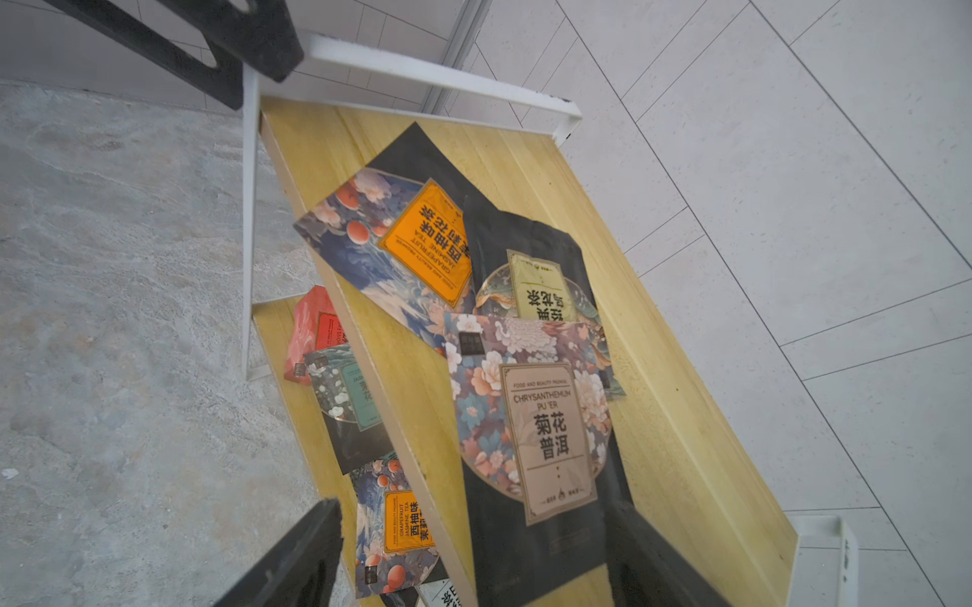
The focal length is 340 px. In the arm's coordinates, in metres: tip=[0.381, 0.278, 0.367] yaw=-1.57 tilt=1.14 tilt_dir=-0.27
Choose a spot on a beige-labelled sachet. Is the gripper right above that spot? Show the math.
Beige-labelled sachet: pixel (548, 442)
Spot straight below the gripper: (454, 520)
Gap right in the image ≈ 0.037 m
Gap up in the image ≈ 0.026 m
Image right, in the arm's axes = (cos(yaw), sin(yaw)) = (cos(-1.57), sin(-1.57)) = (0.001, -1.000)
Image up, in the arm's axes = (-sin(yaw), cos(yaw)) = (1.000, 0.001)
Move = gap right × image right + gap up × image up = 0.037 × (0.001, -1.000) + 0.026 × (1.000, 0.001) = (0.026, -0.037) m
Goal = tip + move = (0.381, 0.278) + (0.026, -0.037) = (0.407, 0.241) m
Length of the move = √(0.026² + (-0.037)²) = 0.045 m
Lined up (within 0.02 m)? 0.045 ≥ 0.02, so no
